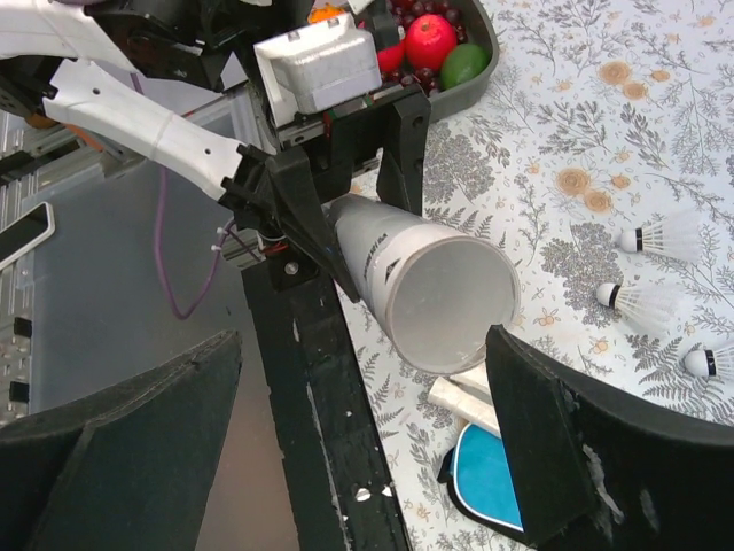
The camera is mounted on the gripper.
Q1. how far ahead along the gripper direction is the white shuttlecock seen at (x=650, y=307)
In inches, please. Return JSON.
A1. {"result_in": 8.1}

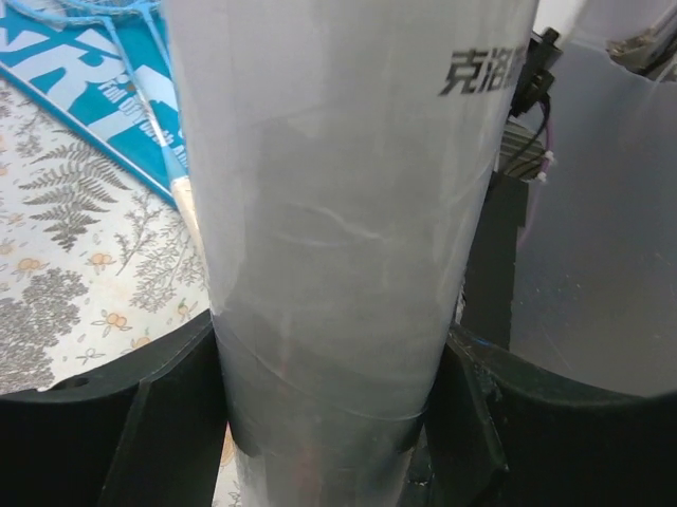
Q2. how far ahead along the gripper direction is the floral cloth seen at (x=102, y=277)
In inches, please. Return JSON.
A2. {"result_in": 5.5}

